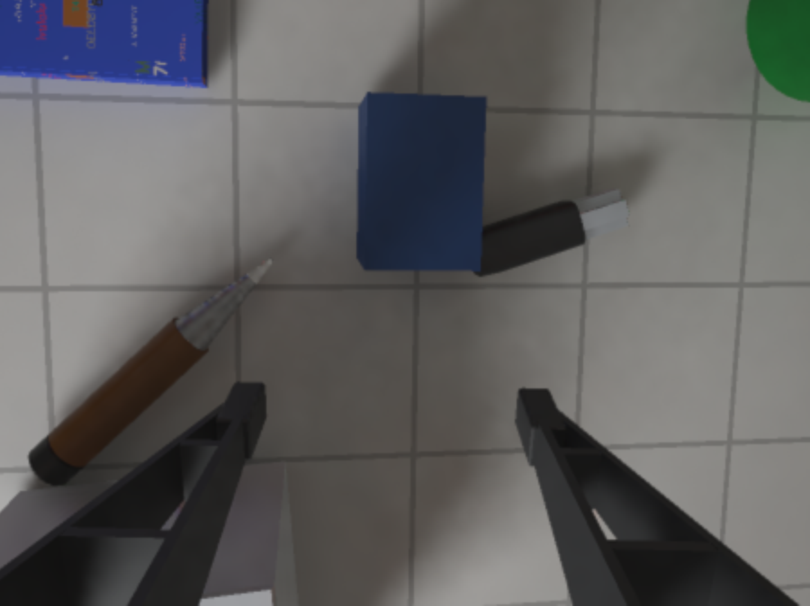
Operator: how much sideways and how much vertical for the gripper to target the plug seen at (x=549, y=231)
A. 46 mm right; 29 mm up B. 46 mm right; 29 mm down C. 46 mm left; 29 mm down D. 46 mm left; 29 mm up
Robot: A
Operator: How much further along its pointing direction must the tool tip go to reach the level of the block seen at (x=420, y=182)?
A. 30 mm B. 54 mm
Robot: A
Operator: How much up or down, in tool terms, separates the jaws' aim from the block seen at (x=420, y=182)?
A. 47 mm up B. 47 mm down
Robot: A
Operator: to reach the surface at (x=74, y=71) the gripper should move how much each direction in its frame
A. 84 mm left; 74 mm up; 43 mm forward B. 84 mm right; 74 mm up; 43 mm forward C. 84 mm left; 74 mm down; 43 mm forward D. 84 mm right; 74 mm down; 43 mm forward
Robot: A
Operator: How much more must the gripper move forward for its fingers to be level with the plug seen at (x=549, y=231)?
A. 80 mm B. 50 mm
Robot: B
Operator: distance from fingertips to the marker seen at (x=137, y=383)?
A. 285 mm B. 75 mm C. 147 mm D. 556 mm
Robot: B
